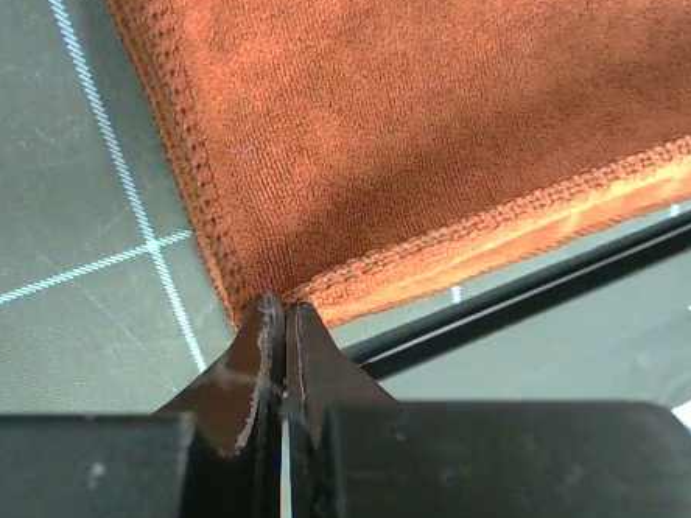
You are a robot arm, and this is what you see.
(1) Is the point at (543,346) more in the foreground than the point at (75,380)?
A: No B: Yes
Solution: A
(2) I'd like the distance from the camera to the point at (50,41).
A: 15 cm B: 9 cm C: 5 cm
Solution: A
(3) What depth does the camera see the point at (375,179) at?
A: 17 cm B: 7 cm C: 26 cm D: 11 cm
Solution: A
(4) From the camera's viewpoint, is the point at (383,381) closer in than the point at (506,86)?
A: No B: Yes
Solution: A
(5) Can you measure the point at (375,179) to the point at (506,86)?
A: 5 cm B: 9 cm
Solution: A
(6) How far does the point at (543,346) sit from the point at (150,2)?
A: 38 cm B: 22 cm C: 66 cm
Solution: B
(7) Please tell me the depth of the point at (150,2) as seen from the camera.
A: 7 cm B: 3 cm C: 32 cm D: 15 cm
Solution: D
